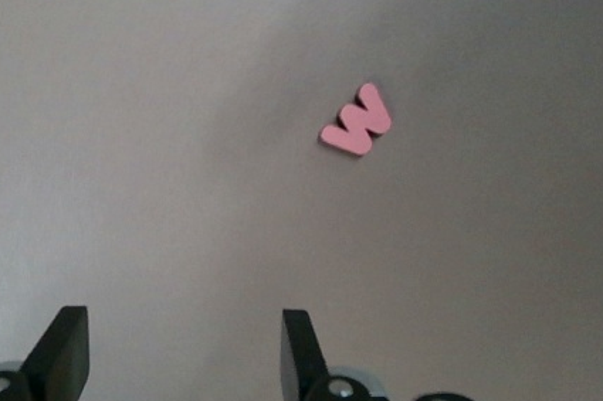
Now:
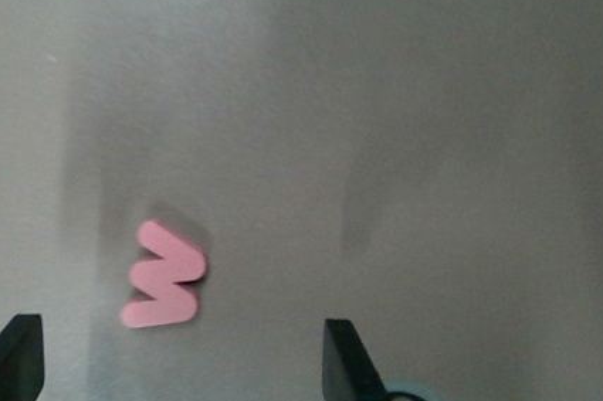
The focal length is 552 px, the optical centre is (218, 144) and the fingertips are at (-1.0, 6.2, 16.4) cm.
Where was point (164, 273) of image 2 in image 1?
[363, 119]
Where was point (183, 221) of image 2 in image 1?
[385, 93]
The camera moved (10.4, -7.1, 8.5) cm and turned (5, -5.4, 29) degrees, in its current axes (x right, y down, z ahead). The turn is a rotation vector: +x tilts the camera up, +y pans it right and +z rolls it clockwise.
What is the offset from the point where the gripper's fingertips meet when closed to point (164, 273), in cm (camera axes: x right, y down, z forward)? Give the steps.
In image 1: (363, 119)
Lens distortion: small
Without the rotation = (363, 119) rotated by (-5, 5.4, -29) degrees = (398, 83)
Shift in x = 398 − 164 = 234 px
Pixels from centre = 398 − 218 = 180 px
Depth = (focal length × move right − pixels from centre × move ahead) ÷ shift = (552 × 10.4 − 180 × 8.5) ÷ 234 = (5740.8 − 1530) ÷ 234 = 4210.8 ÷ 234 = 18.0 cm
Right of the camera = (x − centre x) × depth ÷ focal length = (164 − 218) × 18.0 ÷ 552 = -1.8 cm
Down from the camera = (y − centre y) × depth ÷ focal length = (273 − 144) × 18.0 ÷ 552 = 4.2 cm
Offset = (right, down, depth) − fingertips = (-1.8, 4.2, 18.0) − (-1.0, 6.2, 16.4) = (-0.8, -2.0, 1.6) cm
Between the fingers? no
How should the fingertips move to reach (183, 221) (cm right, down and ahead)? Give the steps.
In image 1: (385, 93)
Lens distortion: small
Without the rotation = (385, 93) rotated by (-5, 5.4, -29) degrees = (404, 50)
Shift in x = 404 − 183 = 221 px
Pixels from centre = 404 − 218 = 186 px
Depth = (focal length × move right − pixels from centre × move ahead) ÷ shift = (552 × 10.4 − 186 × 8.5) ÷ 221 = (5740.8 − 1581) ÷ 221 = 4159.8 ÷ 221 = 18.8 cm
Right of the camera = (x − centre x) × depth ÷ focal length = (183 − 218) × 18.8 ÷ 552 = -1.2 cm
Down from the camera = (y − centre y) × depth ÷ focal length = (221 − 144) × 18.8 ÷ 552 = 2.6 cm
Offset = (right, down, depth) − fingertips = (-1.2, 2.6, 18.8) − (-1.0, 6.2, 16.4) = (-0.2, -3.6, 2.4) cm
Between the fingers? no
